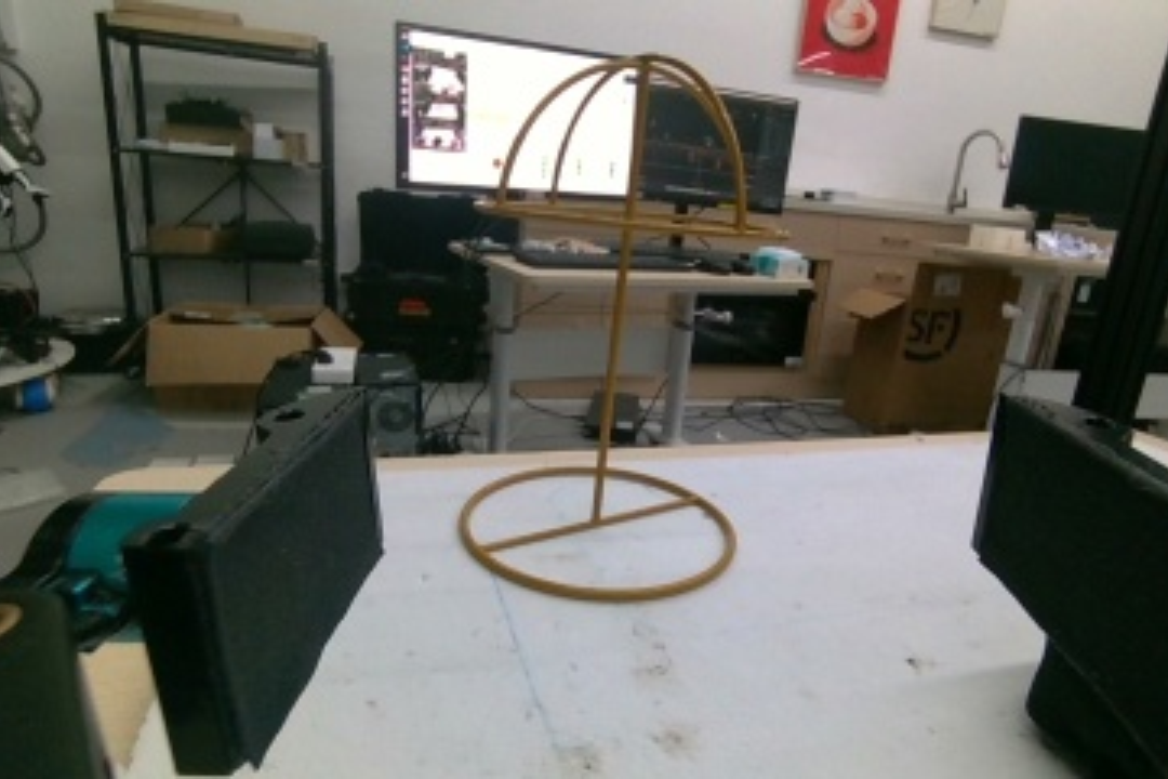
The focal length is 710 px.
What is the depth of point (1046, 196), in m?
2.823
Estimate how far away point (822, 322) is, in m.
3.028
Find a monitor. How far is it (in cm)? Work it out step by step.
Location: (1078, 160)
Opposite edges: (1066, 213), (1081, 123)
Size in pixels = sqrt((1081 - 1066)^2 + (213 - 123)^2) = 91 px
Physical size: about 34.6 cm
Distance = focal length * physical size / size in pixels = 710 * 34.6 / 91 = 270.0 cm
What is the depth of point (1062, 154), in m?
2.784
